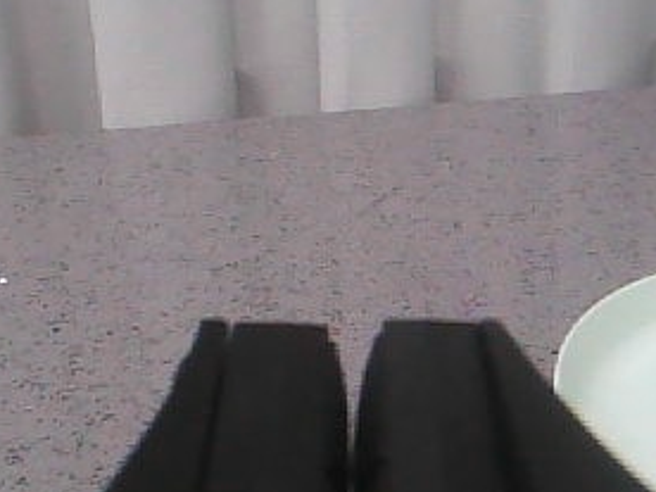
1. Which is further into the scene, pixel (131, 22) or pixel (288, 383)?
Pixel (131, 22).
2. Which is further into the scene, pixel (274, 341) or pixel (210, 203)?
Pixel (210, 203).
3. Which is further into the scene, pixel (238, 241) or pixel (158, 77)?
Pixel (158, 77).
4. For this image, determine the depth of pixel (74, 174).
64.0cm.
